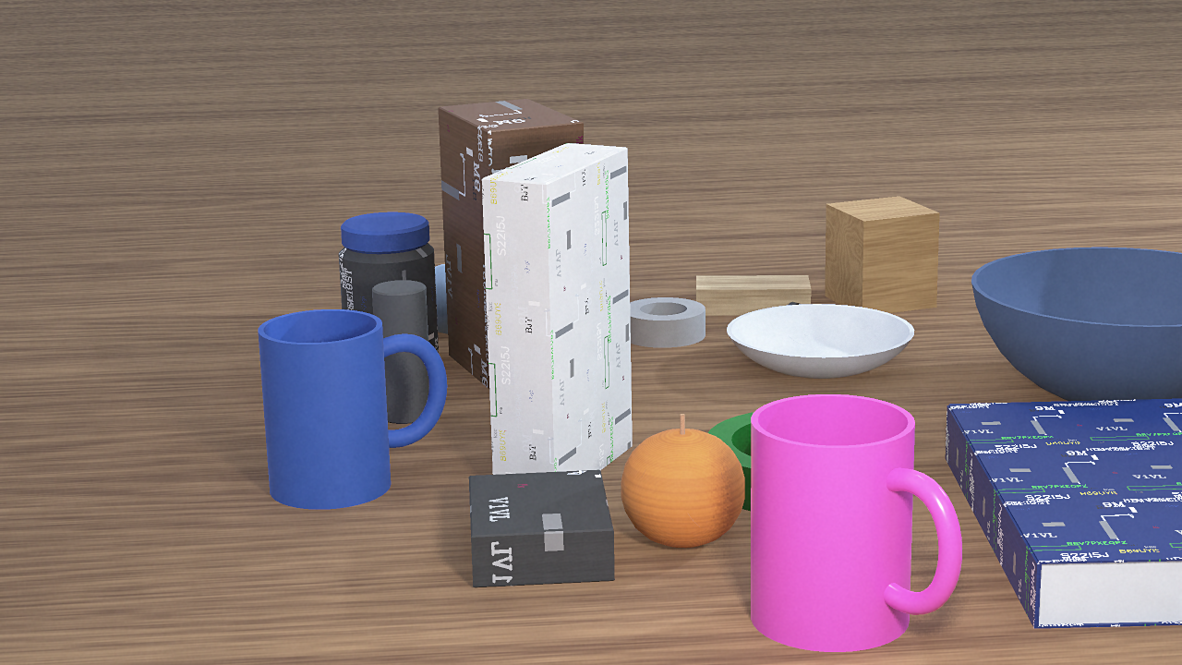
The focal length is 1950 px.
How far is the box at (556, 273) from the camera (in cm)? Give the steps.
Physical size ≈ 17.3 cm
Endpoints: (554, 149), (560, 471)
Size in the image = sqrt((560 - 554)^2 + (471 - 149)^2) = 322 px
Depth = focal length * physical size / size in the image = 1950 * 17.3 / 322 = 104.8 cm
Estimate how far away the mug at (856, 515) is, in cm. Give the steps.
Physical size ≈ 11.7 cm
Endpoints: (856, 396), (856, 650)
Size in the image = 650 - 396 = 254 px
Depth = focal length * physical size / size in the image = 1950 * 11.7 / 254 = 89.8 cm
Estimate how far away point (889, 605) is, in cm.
86.2
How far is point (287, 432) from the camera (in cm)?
103.1
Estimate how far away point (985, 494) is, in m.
0.983
